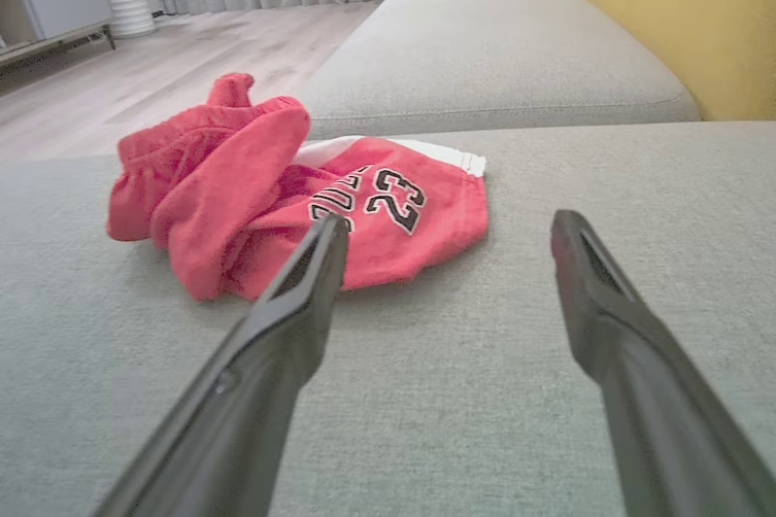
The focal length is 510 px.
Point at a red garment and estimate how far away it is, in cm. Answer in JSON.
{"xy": [223, 192], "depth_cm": 25.1}
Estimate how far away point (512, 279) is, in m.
0.267
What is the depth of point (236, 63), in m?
2.275
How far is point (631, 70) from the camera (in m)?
0.681
